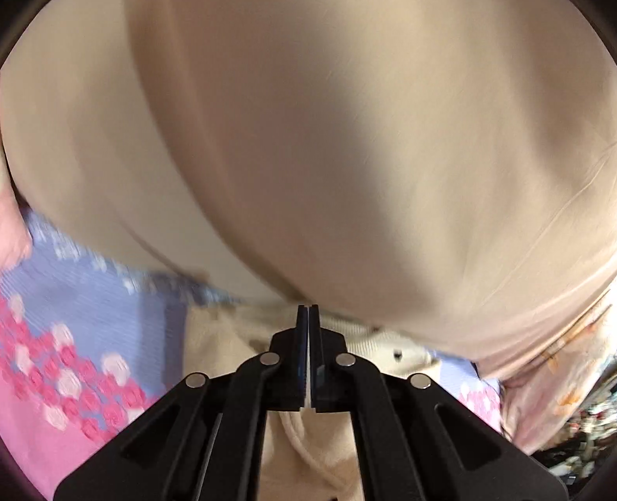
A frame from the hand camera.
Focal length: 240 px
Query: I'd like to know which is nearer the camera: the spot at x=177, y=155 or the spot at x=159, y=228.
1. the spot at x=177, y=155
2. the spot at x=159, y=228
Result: 1. the spot at x=177, y=155
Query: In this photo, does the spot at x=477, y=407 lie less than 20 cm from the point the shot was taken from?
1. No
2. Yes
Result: 1. No
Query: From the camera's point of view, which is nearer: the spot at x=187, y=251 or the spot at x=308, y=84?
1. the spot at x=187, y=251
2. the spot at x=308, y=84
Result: 2. the spot at x=308, y=84
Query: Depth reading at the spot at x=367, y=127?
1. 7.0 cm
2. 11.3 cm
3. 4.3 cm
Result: 2. 11.3 cm
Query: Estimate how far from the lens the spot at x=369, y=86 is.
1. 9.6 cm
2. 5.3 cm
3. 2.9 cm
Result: 1. 9.6 cm
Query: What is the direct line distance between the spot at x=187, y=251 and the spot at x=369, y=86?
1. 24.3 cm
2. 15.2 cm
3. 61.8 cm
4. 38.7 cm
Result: 1. 24.3 cm
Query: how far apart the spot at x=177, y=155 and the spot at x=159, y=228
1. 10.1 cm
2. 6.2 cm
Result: 1. 10.1 cm
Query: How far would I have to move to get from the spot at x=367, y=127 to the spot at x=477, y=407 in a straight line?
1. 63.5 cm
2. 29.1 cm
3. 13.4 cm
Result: 1. 63.5 cm
